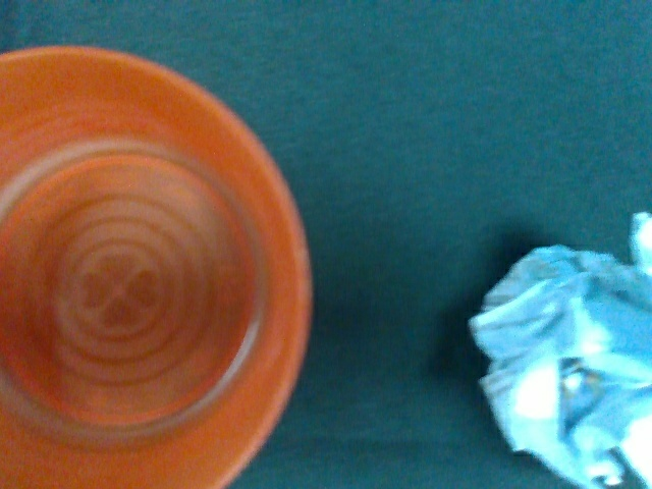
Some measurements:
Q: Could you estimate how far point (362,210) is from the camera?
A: 7.6 in
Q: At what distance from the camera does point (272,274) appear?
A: 7.1 in
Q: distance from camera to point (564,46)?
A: 7.6 in
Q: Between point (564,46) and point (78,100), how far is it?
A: 5.7 in
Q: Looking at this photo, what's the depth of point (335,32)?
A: 7.6 in
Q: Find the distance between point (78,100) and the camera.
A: 6.7 in
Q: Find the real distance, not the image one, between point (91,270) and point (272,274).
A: 2.3 in
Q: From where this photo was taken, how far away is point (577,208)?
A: 7.6 in
